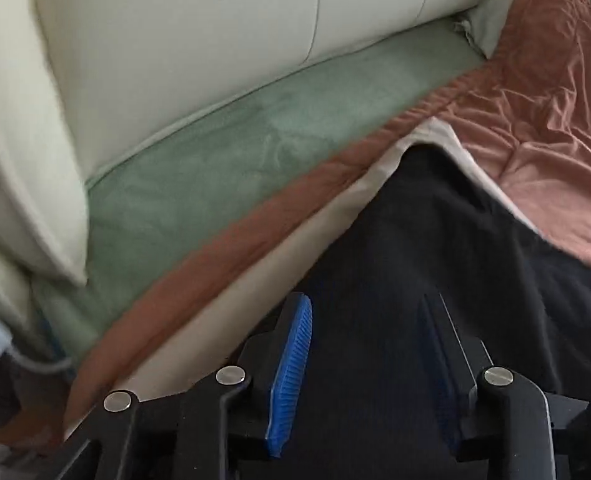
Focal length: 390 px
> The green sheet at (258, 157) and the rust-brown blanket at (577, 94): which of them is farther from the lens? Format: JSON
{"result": "rust-brown blanket"}
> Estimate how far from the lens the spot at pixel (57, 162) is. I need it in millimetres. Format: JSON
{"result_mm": 215}
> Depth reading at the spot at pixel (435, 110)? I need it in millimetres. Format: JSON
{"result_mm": 444}
